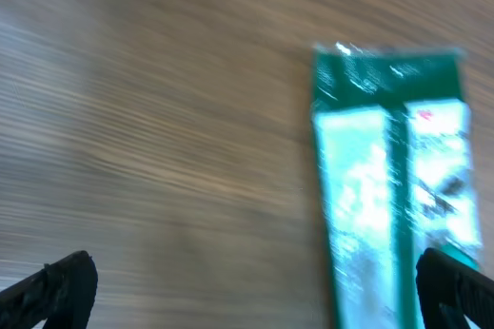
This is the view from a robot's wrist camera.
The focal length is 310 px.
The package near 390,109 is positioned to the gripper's right.
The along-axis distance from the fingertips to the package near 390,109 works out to 14 cm.
